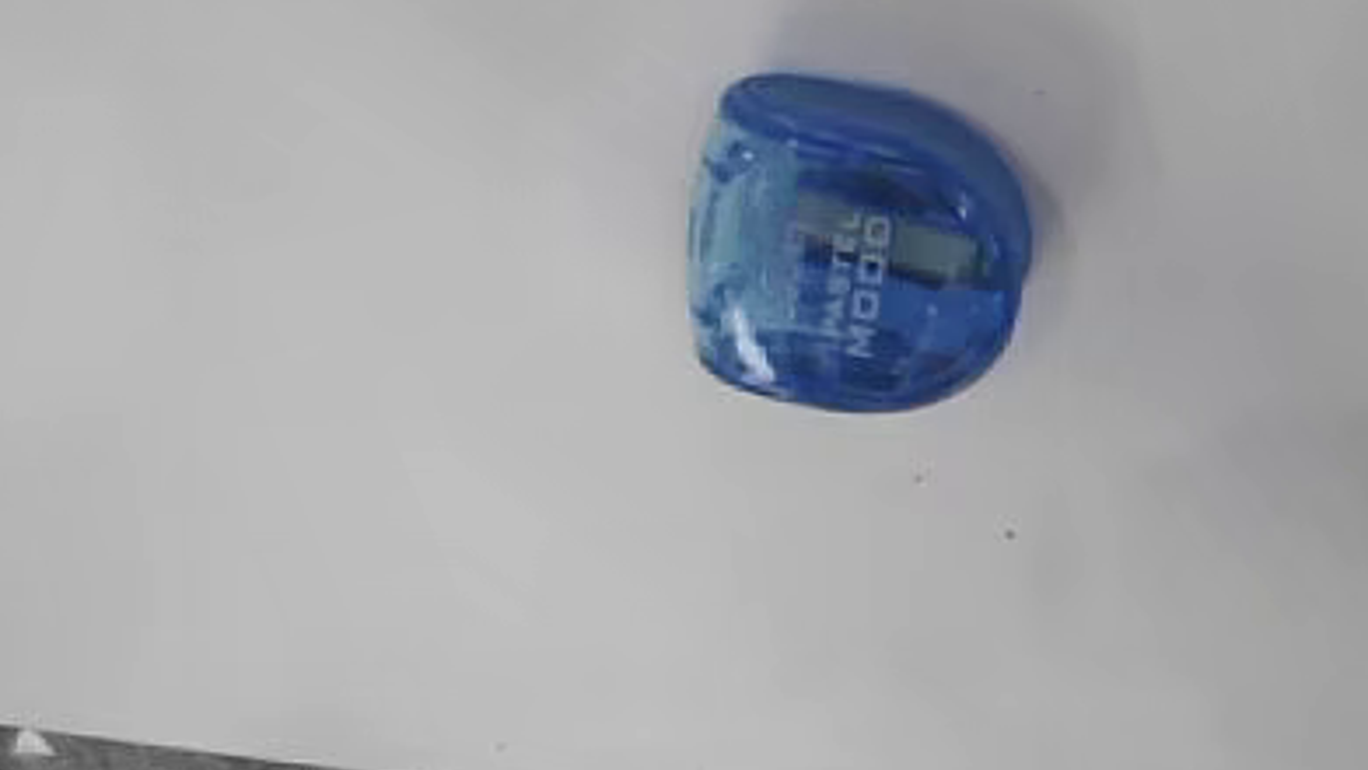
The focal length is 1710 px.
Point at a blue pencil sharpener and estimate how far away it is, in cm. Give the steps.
Location: (858, 218)
Edges: (693, 221), (1024, 277)
Size in the image = sqrt((1024 - 693)^2 + (277 - 221)^2) = 336 px
Actual size ≈ 4.0 cm
Depth = focal length * actual size / size in the image = 1710 * 4.0 / 336 = 20.4 cm
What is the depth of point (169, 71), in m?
0.221
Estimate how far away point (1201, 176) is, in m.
0.206
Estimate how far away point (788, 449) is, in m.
0.234
